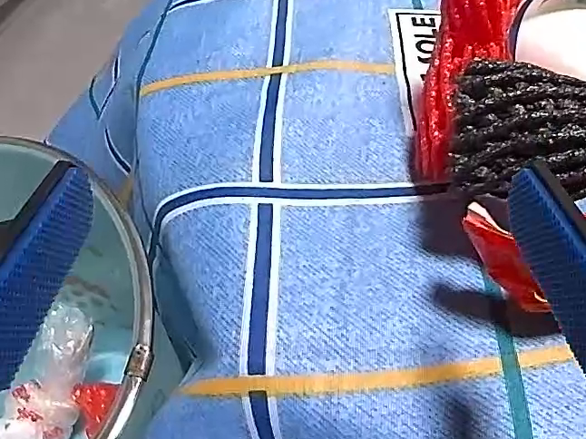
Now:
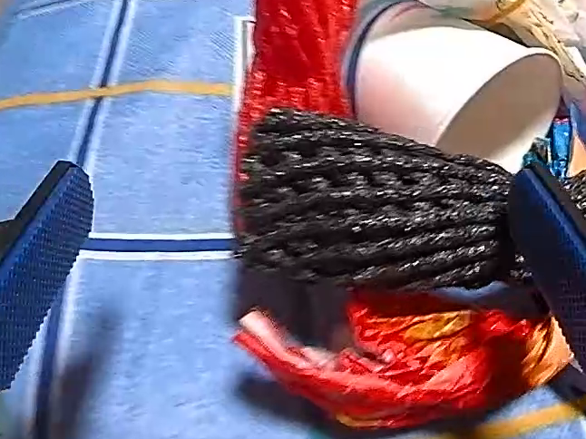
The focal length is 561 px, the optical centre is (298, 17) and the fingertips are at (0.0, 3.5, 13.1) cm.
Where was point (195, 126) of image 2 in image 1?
[367, 98]
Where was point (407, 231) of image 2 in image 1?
out of view
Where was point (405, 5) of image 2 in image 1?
out of view
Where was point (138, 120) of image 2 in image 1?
[316, 92]
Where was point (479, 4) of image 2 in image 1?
out of view
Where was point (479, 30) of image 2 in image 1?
out of view
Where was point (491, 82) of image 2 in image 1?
out of view
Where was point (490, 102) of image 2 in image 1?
out of view
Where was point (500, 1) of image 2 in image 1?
out of view
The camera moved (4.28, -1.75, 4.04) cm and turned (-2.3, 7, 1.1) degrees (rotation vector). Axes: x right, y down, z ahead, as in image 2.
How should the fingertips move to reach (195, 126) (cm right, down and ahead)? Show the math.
In image 1: (367, 98)
Lens distortion: small
Corrected for the turn = (367, 98) rotated by (2.3, -7, -1.1) degrees = (299, 74)
Parallax in x = 299 - 195 = 104 px
Pixels from centre = 299 - 298 = 1 px
Depth = (focal length * move right - pixels from centre * move ahead) / parallax = (561 * 4.28 - 1 * 4.04) / 104 = (2401.08 - 4.04) / 104 = 2397.04 / 104 = 23.0 cm
Right of the camera ≈ -4.4 cm
Down from the camera ≈ 4.6 cm
Offset = (right, down, depth) - fingertips = (-4.4, 4.6, 23.0) - (0.0, 3.5, 13.1) = (-4.4, 1.1, 9.9) cm
Between the fingers? no
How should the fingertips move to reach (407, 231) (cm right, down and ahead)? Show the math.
In image 1: out of view, so can't triangulate
Depth ≈ 11.7 cm
Right of the camera ≈ 2.4 cm
Down from the camera ≈ 4.8 cm
Offset = (right, down, depth) - fingertips = (2.4, 4.8, 11.7) - (0.0, 3.5, 13.1) = (2.4, 1.3, -1.4) cm
Between the fingers? maybe
